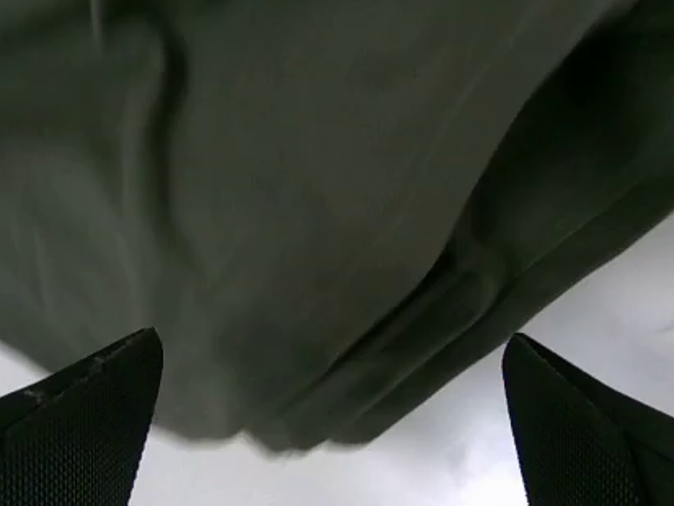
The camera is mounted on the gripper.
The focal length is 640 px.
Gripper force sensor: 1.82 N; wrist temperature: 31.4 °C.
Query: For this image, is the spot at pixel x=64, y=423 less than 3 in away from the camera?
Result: No.
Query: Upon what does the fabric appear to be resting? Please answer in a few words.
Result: On a white surface
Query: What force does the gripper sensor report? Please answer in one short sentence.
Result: The gripper force sensor reports 1.82 N.
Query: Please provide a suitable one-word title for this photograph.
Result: Folds
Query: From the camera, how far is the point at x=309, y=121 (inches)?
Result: Around 7.7 in.
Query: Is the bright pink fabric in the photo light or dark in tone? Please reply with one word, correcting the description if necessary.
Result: Dark
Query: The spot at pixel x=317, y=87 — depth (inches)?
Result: Around 7.6 in.
